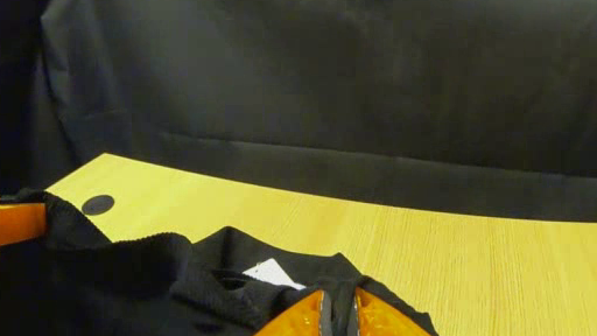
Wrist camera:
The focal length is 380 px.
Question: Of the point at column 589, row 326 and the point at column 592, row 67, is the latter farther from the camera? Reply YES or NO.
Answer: YES

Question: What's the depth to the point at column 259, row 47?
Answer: 593 mm

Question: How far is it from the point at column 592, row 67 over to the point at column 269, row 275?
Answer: 526 mm

